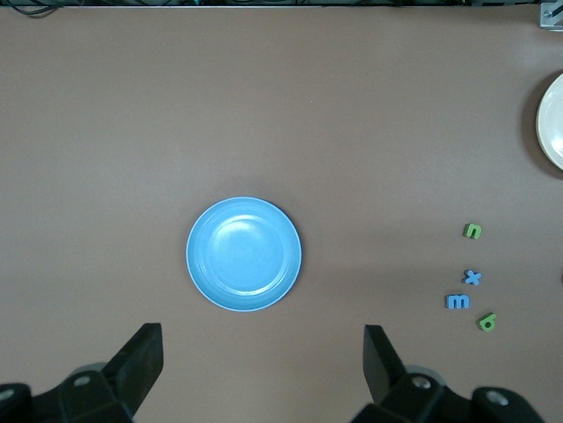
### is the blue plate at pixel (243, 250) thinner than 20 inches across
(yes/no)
yes

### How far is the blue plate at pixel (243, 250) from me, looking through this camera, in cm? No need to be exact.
~61 centimeters

